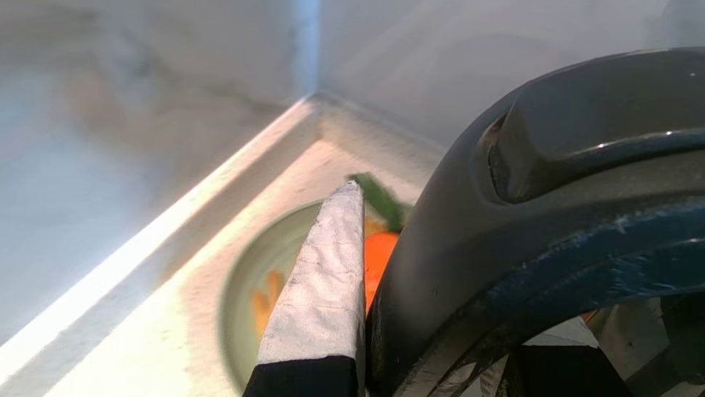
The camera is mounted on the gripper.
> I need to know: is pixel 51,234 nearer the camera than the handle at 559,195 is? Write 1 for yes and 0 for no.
0
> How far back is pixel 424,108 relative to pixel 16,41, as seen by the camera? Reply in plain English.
The offset in depth of pixel 424,108 relative to pixel 16,41 is 192 mm.
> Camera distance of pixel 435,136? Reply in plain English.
Judging by eye, pixel 435,136 is 419 mm from the camera.
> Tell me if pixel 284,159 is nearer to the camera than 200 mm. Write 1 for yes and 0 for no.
0
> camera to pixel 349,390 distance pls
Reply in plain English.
The photo places pixel 349,390 at a depth of 76 mm.
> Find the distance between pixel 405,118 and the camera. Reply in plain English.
The camera sees pixel 405,118 at a depth of 426 mm.
